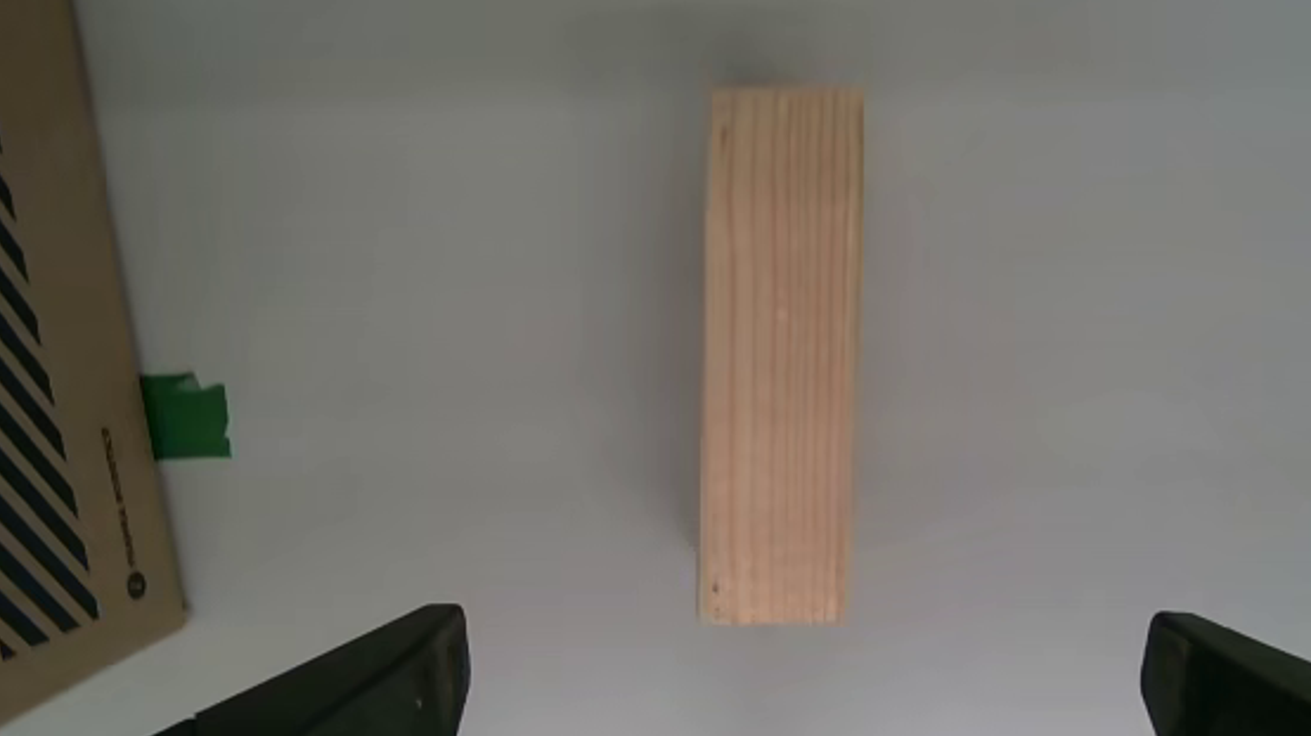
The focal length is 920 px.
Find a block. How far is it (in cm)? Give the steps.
Pixel: (784, 145)
Edge pixels: (775, 622), (786, 87)
Span in pixels = √((786 - 775)² + (622 - 87)²) = 535 px
Real span ≈ 12.3 cm
Depth = focal length × real span / span in pixels = 920 × 12.3 / 535 = 21.2 cm
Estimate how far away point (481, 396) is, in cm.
27.6
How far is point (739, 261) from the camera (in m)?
0.209
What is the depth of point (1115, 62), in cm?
26.0
